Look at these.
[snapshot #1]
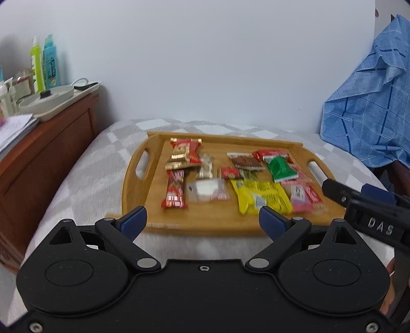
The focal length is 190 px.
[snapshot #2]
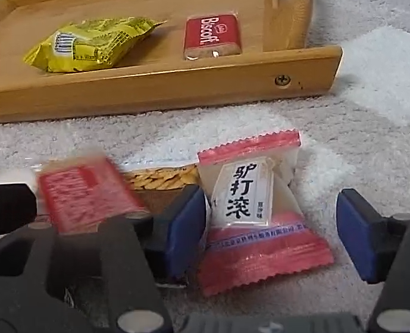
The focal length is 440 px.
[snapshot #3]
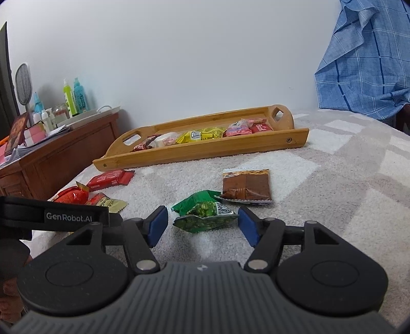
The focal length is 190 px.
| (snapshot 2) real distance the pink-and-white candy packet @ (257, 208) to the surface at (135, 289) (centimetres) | 7.6 |
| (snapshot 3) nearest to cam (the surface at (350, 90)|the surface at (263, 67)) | surface at (350, 90) |
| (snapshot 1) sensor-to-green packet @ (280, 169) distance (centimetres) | 32.6 |
